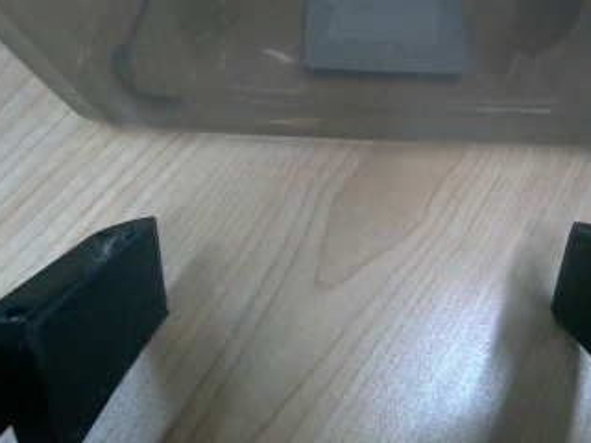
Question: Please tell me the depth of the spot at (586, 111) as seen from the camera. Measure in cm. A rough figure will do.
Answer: 12cm

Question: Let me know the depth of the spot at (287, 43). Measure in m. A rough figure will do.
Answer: 0.13m

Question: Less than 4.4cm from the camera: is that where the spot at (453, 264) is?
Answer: No

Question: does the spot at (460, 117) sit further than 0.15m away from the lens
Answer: No

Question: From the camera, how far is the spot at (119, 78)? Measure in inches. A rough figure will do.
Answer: 5in

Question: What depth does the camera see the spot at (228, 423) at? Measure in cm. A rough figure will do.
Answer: 9cm

